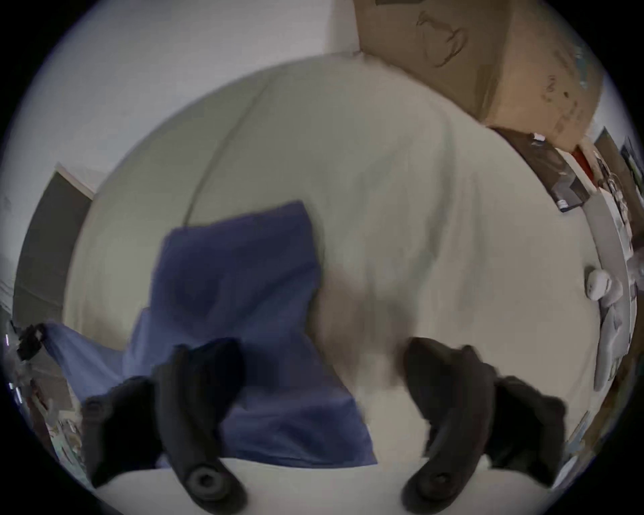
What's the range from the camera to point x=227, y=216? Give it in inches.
4.4 in
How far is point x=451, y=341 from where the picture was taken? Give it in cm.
7.4 cm
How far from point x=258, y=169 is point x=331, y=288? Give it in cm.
9.6 cm
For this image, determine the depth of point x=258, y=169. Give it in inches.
4.7 in
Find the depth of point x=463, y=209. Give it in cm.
9.3 cm
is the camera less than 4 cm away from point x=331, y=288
nope
